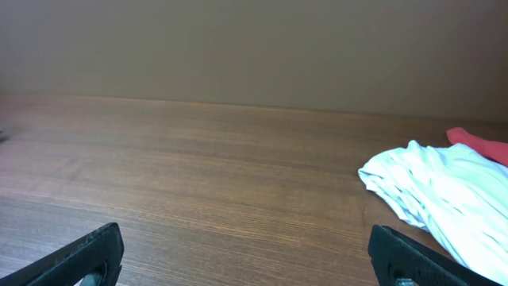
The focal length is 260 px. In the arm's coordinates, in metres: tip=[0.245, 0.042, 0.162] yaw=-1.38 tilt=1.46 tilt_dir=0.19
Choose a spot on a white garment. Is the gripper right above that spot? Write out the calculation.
White garment: at (441, 186)
Going straight down, the gripper lands: below the image
Error right in the image ≈ 0.266 m
Error up in the image ≈ 0.215 m
Image right, in the arm's axes = (cos(yaw), sin(yaw)) = (cos(-1.38), sin(-1.38)) = (0.190, -0.982)
Image up, in the arm's axes = (-sin(yaw), cos(yaw)) = (0.982, 0.190)
Move = error right × image right + error up × image up = 0.266 × (0.190, -0.982) + 0.215 × (0.982, 0.190) = (0.262, -0.220) m
New position = tip + move = (0.245, 0.042) + (0.262, -0.220) = (0.507, -0.178) m
Length of the move = √(0.262² + (-0.220)²) = 0.342 m
Lined up (within 0.02 m)? 0.342 ≥ 0.02, so no
